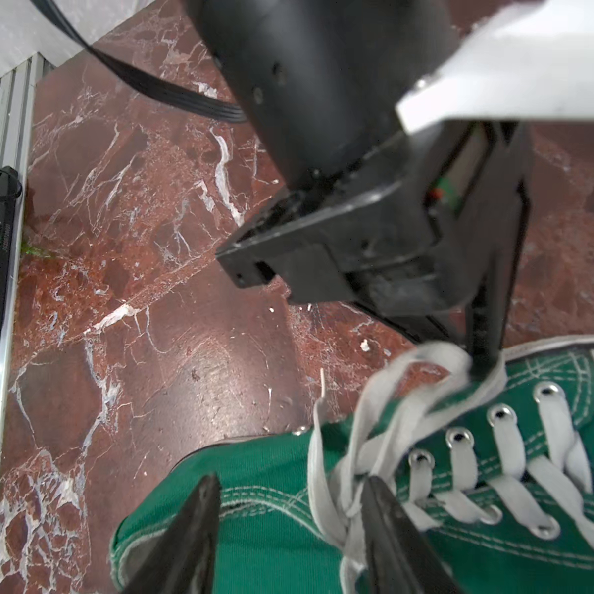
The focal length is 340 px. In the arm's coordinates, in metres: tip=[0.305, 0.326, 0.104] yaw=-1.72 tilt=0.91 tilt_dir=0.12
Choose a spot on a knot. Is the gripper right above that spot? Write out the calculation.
Knot: at (348, 506)
Going straight down, the gripper lands at: (312, 481)
Error right in the picture ≈ 0.012 m
Error up in the picture ≈ -0.008 m
Picture right, in the arm's axes = (cos(yaw), sin(yaw)) = (cos(-1.72), sin(-1.72)) = (-0.149, -0.989)
Picture up, in the arm's axes = (-sin(yaw), cos(yaw)) = (0.989, -0.149)
Move = error right × picture right + error up × picture up = 0.012 × (-0.149, -0.989) + (-0.008) × (0.989, -0.149) = (-0.010, -0.011) m
Target = tip + move = (0.305, 0.326) + (-0.010, -0.011) = (0.295, 0.315) m
Length of the move = √((-0.010)² + (-0.011)²) = 0.015 m
Lined up (within 0.02 m)? 0.015 < 0.02, so yes
